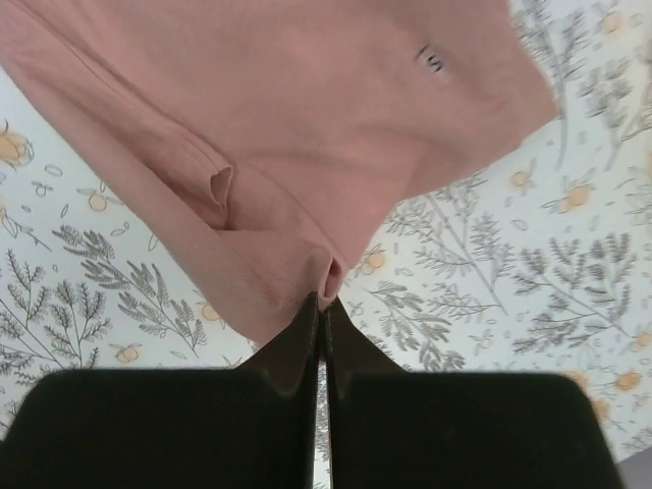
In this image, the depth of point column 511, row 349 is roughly 284 mm.
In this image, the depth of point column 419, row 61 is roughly 187 mm.
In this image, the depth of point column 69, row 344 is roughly 245 mm.
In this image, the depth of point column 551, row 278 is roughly 265 mm.
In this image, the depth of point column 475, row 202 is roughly 238 mm.
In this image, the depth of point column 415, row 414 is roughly 31 mm.
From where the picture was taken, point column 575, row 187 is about 241 mm away.
